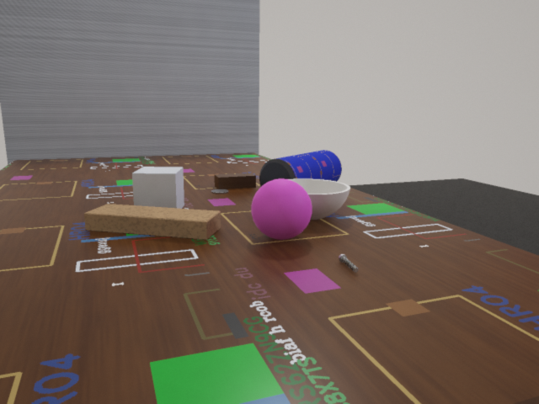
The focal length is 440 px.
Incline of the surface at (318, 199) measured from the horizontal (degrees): 74
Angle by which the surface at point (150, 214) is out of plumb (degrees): 88
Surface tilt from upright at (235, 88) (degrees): 0
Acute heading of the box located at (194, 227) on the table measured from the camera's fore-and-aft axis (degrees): 78
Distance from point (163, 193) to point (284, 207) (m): 0.16
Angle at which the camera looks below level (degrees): 13
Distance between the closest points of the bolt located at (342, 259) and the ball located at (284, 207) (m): 0.05
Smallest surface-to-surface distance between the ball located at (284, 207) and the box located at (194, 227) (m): 0.04
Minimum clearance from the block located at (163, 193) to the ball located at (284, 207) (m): 0.11
